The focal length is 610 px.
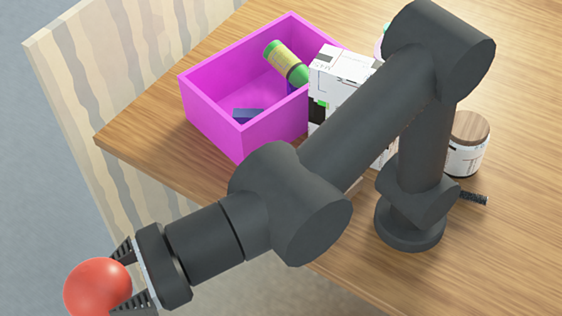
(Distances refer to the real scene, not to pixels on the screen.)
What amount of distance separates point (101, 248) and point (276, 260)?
0.612 m

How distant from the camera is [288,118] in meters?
1.170

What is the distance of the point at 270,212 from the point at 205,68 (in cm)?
65.0

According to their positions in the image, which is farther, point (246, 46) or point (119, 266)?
point (246, 46)

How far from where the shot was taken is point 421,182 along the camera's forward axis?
3.061 ft

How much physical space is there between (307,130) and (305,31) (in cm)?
21.6

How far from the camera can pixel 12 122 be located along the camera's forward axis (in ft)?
8.227

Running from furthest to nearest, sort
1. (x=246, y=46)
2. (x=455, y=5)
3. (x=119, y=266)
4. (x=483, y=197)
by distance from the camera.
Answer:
(x=455, y=5) > (x=246, y=46) > (x=483, y=197) > (x=119, y=266)

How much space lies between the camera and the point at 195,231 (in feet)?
2.023

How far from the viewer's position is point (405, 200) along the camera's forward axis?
97.5 cm

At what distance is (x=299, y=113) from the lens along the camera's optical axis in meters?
1.186

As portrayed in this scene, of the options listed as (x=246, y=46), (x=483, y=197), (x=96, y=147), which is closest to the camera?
(x=483, y=197)

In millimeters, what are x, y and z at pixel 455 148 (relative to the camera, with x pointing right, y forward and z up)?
(313, 1092, 16)

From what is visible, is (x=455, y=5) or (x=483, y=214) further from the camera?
(x=455, y=5)

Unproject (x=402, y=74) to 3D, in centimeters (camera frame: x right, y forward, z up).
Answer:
(14.0, 70.2, 9.6)

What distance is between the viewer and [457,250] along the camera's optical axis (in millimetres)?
1058

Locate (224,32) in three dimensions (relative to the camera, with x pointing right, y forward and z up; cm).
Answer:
(-13.6, 145.6, 30.2)

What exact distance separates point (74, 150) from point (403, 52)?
2.855ft

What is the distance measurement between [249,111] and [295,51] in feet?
0.679

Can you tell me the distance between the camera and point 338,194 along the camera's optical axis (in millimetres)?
629

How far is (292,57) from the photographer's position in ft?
4.047

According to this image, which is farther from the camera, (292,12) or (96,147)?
(96,147)

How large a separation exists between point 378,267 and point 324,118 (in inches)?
11.53
